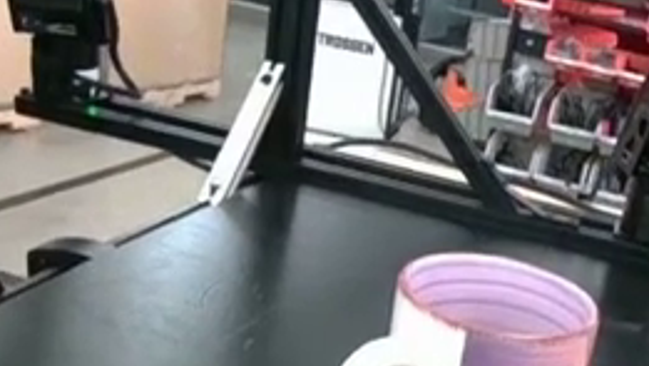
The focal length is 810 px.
> Give the range difference of the spot at (548,78) relative to the spot at (578,302). A rough figure will do.
7 ft
> Please tell me the depth of the spot at (600,247) as seen from the camera. A rough figure will do.
2 ft
> How far is the spot at (620,339) from me, looking through this camera? A rough figure will do.
2 ft
> How far does the camera sit from the spot at (481,70)? A rough figure will do.
9 ft
